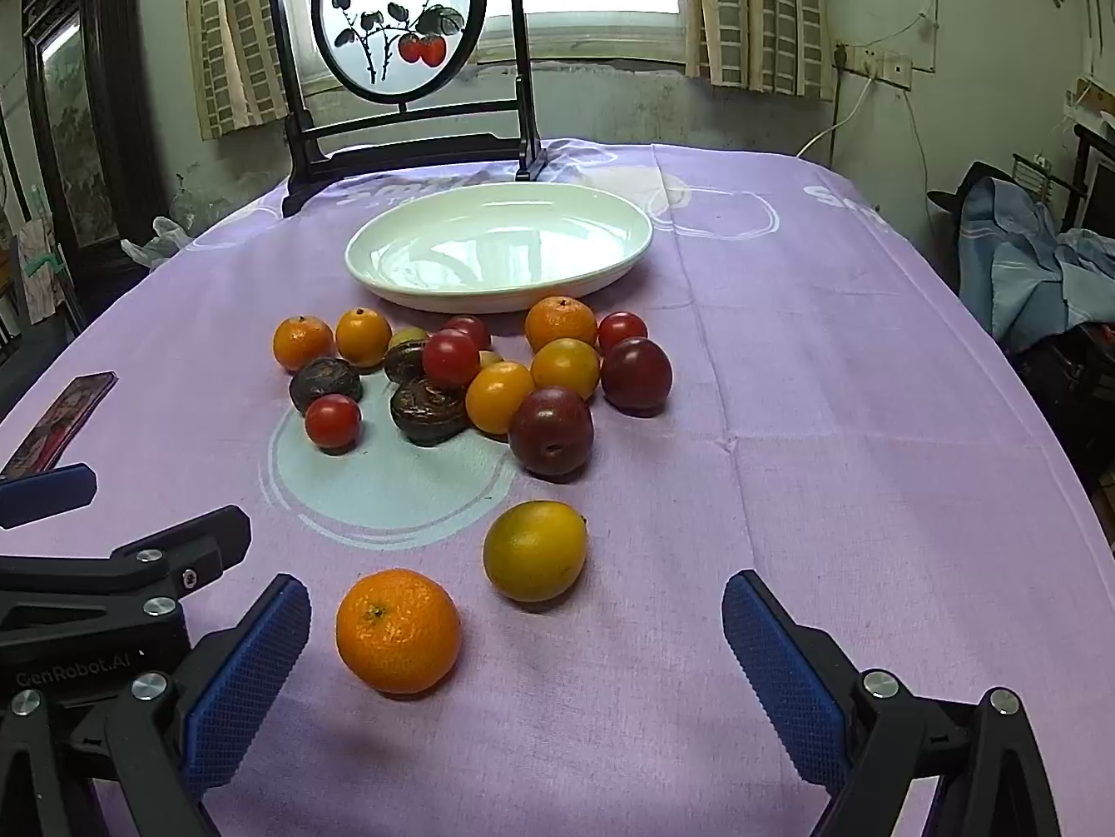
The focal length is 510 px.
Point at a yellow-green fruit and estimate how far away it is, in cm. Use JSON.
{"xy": [535, 550], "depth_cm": 18.1}
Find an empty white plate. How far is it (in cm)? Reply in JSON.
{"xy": [500, 249], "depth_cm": 43.4}
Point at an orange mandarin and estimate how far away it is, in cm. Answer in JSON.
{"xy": [398, 632], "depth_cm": 15.6}
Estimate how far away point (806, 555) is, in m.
0.194
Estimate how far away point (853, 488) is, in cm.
21.6
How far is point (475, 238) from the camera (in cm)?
45.7
